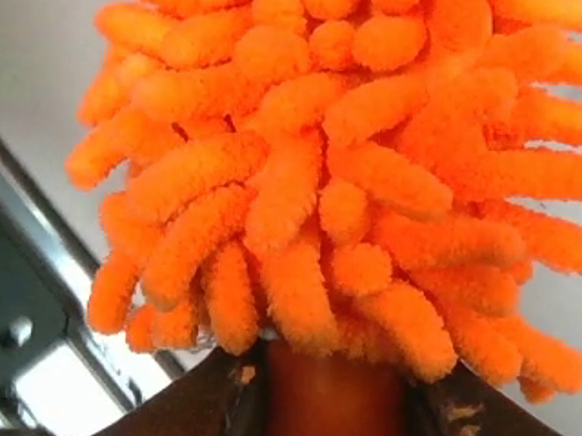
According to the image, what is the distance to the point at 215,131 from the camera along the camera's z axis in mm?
111

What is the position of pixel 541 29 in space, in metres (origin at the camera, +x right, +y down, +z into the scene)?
(0.037, -0.028, 0.106)

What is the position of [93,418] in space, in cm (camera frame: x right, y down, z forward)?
(-6.2, 6.4, 23.2)

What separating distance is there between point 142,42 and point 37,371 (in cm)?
15.0

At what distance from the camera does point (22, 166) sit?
0.805ft

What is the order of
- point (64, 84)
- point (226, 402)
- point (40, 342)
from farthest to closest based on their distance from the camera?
point (64, 84) → point (40, 342) → point (226, 402)

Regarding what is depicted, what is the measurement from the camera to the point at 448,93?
0.331ft

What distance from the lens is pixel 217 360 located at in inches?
4.34

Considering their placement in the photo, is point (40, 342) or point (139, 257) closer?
point (139, 257)

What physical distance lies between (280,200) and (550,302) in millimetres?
170

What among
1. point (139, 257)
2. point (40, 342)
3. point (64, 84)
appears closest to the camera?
point (139, 257)

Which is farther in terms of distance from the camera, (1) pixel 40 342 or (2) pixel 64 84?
(2) pixel 64 84

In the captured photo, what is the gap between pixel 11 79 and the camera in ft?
0.82

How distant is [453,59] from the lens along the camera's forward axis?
4.09 inches

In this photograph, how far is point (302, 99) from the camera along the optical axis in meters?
0.10

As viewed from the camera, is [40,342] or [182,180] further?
[40,342]

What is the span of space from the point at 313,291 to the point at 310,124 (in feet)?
0.08

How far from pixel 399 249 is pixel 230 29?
0.04 m

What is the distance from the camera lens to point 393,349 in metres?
0.10

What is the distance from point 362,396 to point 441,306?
0.02 m

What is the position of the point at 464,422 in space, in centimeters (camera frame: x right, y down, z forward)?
(2.1, 2.5, 8.5)

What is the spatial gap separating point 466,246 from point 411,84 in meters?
0.02

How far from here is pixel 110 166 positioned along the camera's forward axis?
0.394ft
